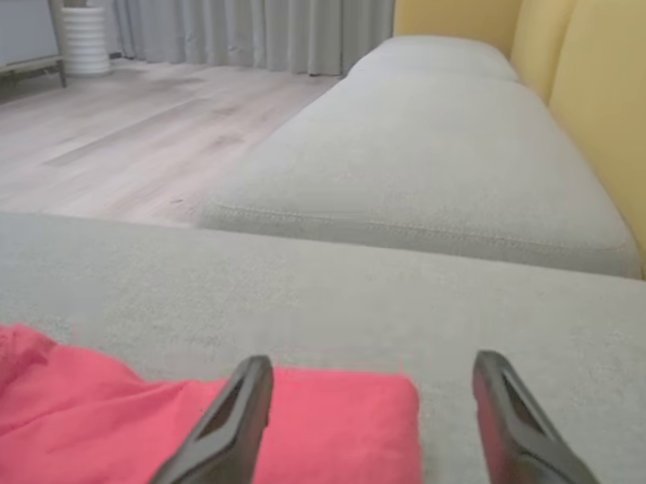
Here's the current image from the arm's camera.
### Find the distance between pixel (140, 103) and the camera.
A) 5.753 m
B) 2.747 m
B

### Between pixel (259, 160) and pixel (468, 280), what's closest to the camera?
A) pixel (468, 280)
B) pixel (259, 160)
A

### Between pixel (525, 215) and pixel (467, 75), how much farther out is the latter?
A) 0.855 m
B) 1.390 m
A

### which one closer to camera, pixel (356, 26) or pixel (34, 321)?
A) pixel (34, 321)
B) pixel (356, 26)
A

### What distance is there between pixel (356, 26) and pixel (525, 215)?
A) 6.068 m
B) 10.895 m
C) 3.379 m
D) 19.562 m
C

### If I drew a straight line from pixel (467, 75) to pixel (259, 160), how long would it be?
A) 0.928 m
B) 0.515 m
A

